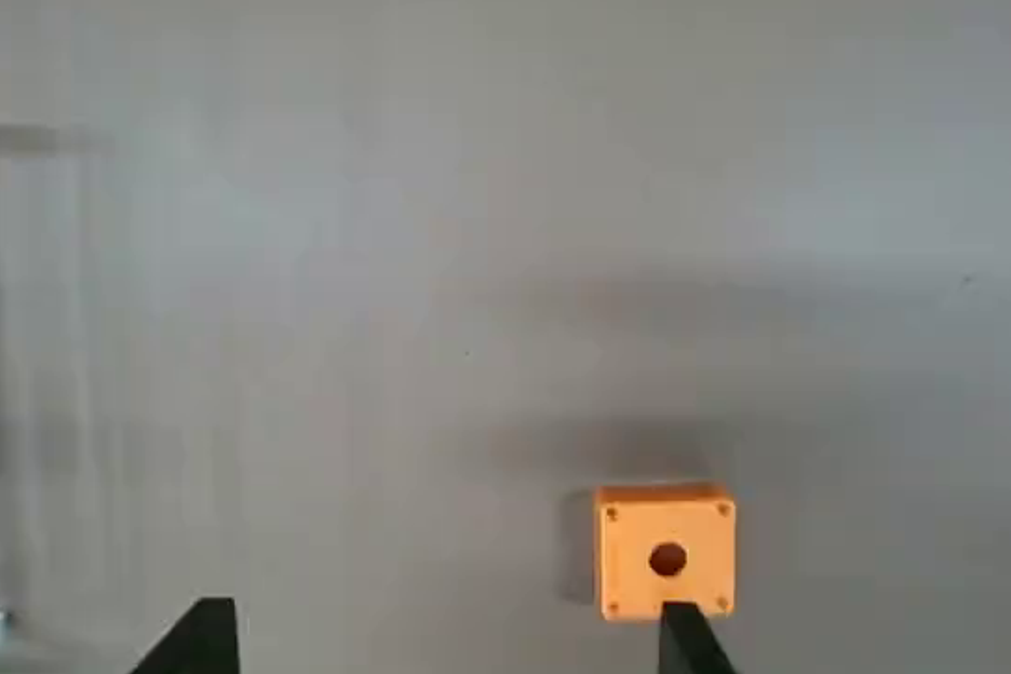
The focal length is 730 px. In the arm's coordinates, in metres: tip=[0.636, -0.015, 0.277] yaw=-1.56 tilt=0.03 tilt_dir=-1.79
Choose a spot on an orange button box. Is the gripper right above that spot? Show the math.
Orange button box: pixel (667, 557)
Where the gripper would land: (472, 400)
Offset right in the image ≈ 0.112 m
Offset up in the image ≈ -0.089 m
Image right, in the arm's axes = (cos(yaw), sin(yaw)) = (cos(-1.56), sin(-1.56)) = (0.011, -1.000)
Image up, in the arm's axes = (-sin(yaw), cos(yaw)) = (1.000, 0.011)
Move = offset right · image right + offset up · image up = 0.112 · (0.011, -1.000) + (-0.089) · (1.000, 0.011) = (-0.088, -0.113) m
New position = tip + move = (0.636, -0.015) + (-0.088, -0.113) = (0.548, -0.128) m
Distance to move = √((-0.088)² + (-0.113)²) = 0.143 m
Lined up (within 0.02 m)? 0.143 ≥ 0.02, so no
